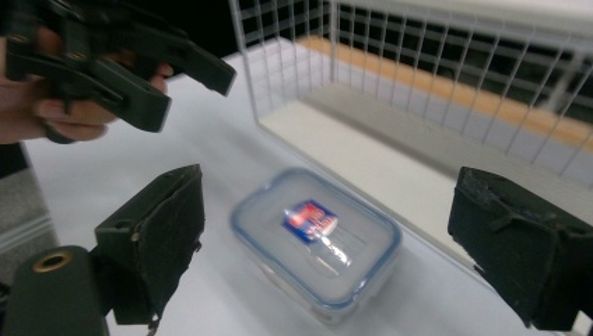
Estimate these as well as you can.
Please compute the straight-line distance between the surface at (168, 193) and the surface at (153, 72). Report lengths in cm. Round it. 19 centimeters
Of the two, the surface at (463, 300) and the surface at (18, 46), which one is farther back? the surface at (463, 300)
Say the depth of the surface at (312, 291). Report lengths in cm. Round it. 20 centimeters
